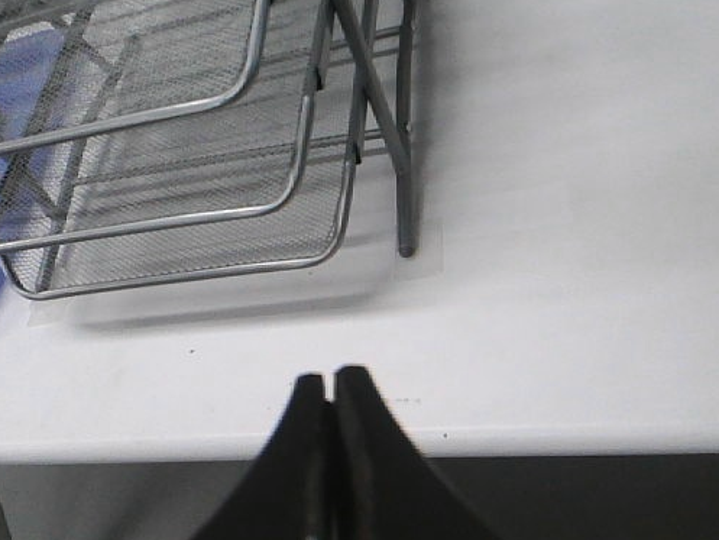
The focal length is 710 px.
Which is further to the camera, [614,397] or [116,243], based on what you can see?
[116,243]

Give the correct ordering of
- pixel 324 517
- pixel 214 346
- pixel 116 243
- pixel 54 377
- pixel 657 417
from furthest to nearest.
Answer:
pixel 116 243, pixel 54 377, pixel 214 346, pixel 657 417, pixel 324 517

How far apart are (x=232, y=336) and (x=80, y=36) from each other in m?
0.200

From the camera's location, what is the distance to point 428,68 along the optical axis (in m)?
0.510

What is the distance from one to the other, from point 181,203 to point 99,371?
0.436 ft

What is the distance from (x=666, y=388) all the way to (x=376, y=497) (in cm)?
30.5

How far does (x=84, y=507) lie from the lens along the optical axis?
1.341 meters

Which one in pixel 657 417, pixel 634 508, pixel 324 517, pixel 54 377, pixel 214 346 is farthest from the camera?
pixel 634 508

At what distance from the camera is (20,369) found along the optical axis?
19.66 inches

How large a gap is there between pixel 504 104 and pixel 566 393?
200 mm

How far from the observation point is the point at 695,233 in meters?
0.381

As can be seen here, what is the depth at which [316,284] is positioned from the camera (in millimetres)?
446

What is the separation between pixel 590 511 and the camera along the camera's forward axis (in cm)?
102.2

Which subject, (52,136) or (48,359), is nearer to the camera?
(52,136)

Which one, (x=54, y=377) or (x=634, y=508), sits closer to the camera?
(x=54, y=377)

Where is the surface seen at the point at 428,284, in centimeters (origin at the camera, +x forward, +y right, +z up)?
(41.9, 4.0, -0.8)

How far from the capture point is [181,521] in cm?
126.1

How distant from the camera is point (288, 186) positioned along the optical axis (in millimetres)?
346

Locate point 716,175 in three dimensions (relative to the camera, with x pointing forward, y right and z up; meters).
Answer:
(0.394, 0.192, 0.051)

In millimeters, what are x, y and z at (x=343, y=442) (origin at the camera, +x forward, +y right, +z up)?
(92, -2, -22)

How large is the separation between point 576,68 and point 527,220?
0.119 metres

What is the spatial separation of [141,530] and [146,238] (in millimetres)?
931

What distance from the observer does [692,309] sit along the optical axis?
0.362 metres
